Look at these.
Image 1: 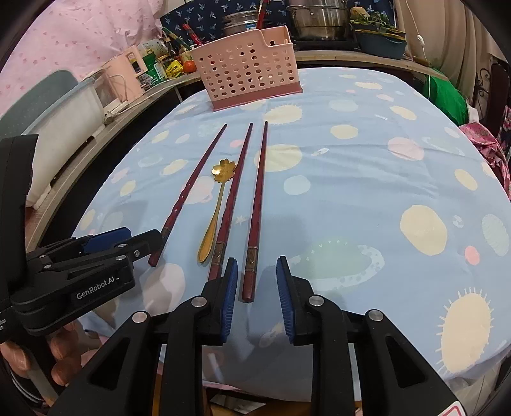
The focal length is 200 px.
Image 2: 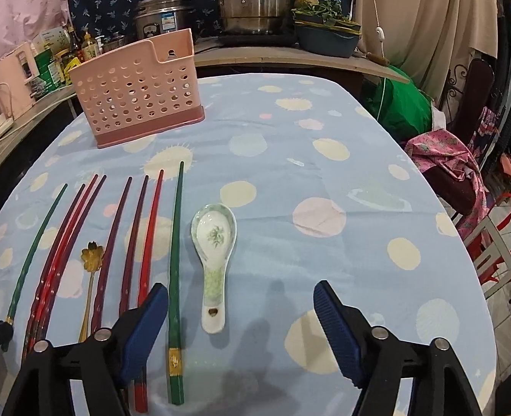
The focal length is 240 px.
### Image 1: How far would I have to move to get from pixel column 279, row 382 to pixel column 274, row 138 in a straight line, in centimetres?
24.4

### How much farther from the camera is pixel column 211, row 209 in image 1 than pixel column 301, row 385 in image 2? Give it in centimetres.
6.9

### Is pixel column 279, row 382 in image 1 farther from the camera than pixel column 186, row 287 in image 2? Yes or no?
no

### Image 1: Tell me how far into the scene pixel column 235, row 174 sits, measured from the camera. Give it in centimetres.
20.4

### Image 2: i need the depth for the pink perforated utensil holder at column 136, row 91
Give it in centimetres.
27.0

